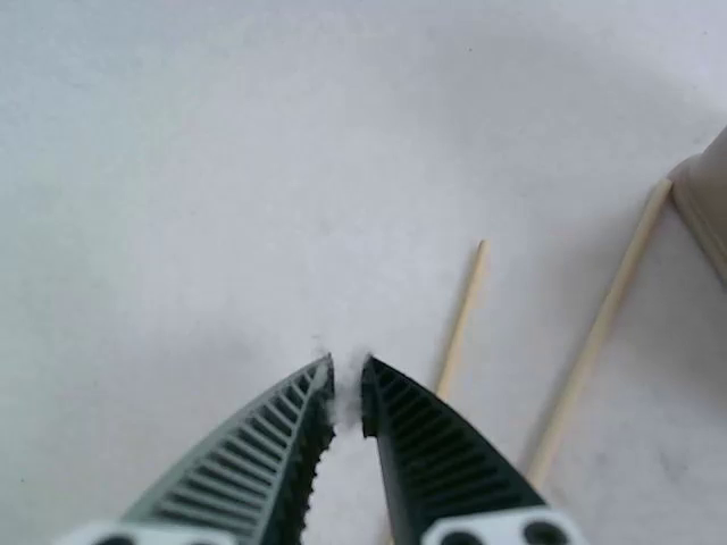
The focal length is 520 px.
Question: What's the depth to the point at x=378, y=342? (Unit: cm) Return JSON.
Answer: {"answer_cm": 19.9}

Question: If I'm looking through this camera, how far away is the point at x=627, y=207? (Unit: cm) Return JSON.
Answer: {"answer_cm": 21.1}

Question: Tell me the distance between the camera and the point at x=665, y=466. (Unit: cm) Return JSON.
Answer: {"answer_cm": 18.3}

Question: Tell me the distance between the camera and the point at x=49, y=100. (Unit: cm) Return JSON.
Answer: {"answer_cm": 23.8}

